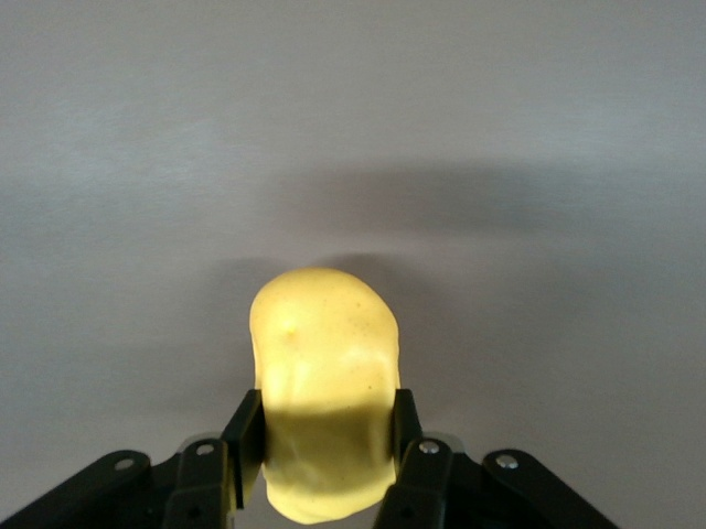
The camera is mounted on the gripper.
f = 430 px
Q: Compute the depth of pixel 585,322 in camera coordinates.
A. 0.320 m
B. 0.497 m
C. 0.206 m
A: C.
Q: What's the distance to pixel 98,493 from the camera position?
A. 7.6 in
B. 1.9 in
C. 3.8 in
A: C.
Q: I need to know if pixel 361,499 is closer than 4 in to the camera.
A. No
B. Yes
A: A.
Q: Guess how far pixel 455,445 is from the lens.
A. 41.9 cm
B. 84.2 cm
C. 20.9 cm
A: C.
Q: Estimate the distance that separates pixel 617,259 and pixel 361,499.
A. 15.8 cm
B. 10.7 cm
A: A.
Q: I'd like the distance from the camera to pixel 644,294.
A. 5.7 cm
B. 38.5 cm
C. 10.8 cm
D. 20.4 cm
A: D.
